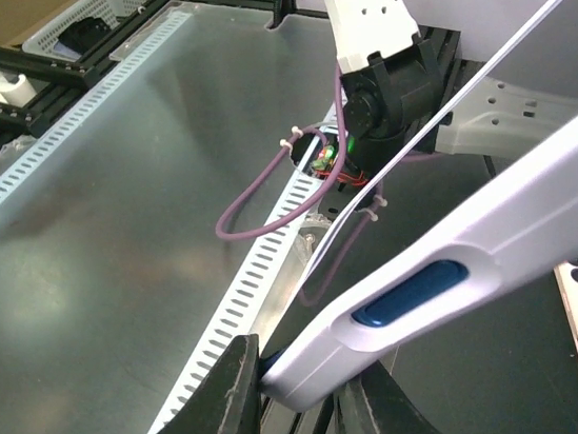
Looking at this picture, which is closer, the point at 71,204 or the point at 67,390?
the point at 67,390

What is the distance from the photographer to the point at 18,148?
1.909 feet

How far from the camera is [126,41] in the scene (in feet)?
2.388

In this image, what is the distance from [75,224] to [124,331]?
164 millimetres

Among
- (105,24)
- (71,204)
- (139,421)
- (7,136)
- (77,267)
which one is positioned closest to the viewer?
(139,421)

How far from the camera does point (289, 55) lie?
65.0 cm

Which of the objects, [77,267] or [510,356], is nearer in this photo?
[510,356]

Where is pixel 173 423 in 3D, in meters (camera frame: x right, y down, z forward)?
(-0.016, 0.029, 0.058)

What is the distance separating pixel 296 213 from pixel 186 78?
333 millimetres

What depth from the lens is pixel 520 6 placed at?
58.6 centimetres

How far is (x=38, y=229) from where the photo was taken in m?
0.488

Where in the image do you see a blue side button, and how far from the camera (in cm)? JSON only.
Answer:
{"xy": [407, 295], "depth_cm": 6.0}

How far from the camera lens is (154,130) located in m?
0.575

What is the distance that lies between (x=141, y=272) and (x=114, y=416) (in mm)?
142

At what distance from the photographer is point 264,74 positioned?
24.63 inches

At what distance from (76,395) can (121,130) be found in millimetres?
359

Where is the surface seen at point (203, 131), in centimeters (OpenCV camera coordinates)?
(-11.7, -11.8, 56.3)

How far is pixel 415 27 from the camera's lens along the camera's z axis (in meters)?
0.364
